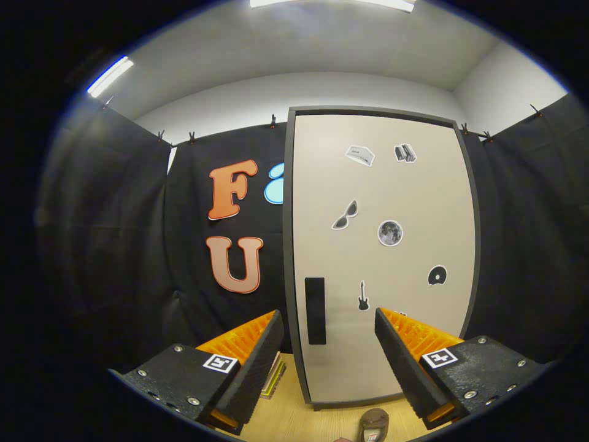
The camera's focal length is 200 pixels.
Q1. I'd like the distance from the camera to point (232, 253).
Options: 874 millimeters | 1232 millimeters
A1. 874 millimeters

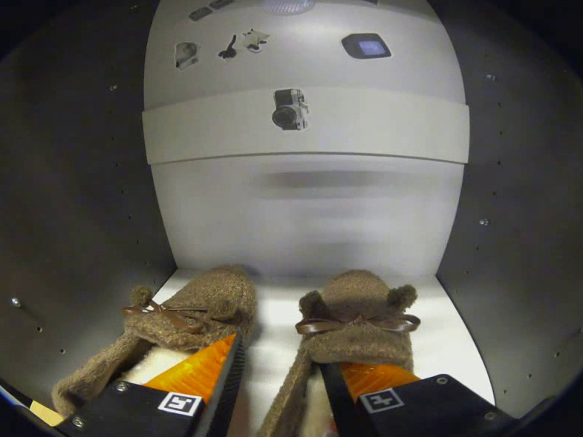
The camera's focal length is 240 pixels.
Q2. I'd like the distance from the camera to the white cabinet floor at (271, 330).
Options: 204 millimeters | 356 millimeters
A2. 204 millimeters

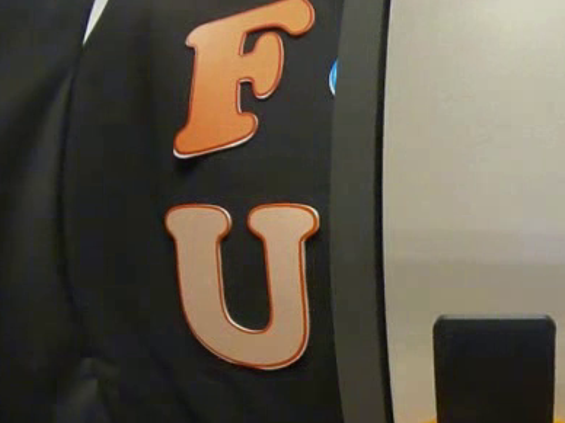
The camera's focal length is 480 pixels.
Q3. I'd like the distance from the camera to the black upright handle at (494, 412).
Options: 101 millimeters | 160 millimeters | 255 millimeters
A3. 101 millimeters

